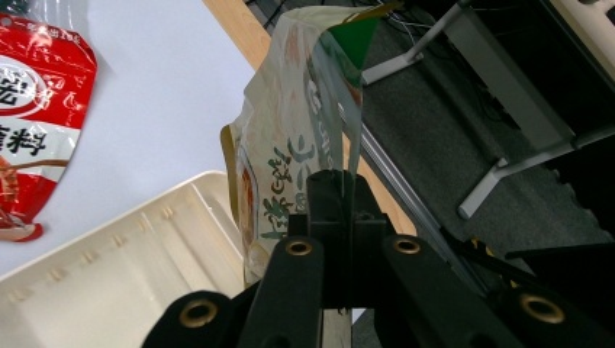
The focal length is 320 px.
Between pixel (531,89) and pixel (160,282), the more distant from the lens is pixel (531,89).
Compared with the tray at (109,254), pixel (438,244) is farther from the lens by 1.0 m.
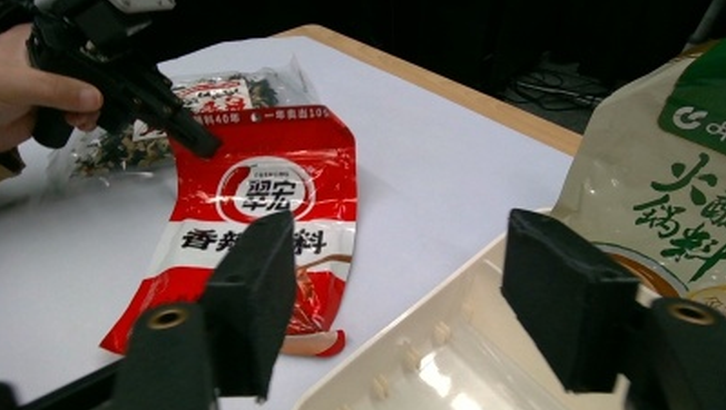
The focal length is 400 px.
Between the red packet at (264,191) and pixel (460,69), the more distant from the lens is pixel (460,69).
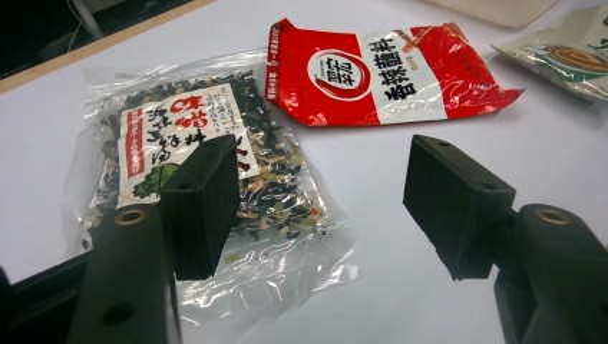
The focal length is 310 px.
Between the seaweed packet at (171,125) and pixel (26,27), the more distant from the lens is pixel (26,27).
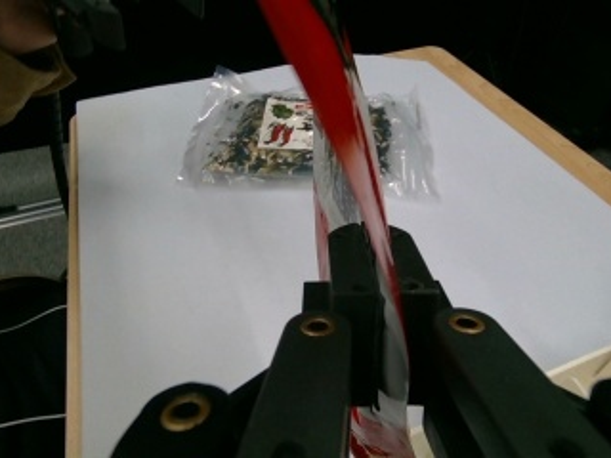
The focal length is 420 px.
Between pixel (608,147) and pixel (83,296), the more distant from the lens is pixel (608,147).
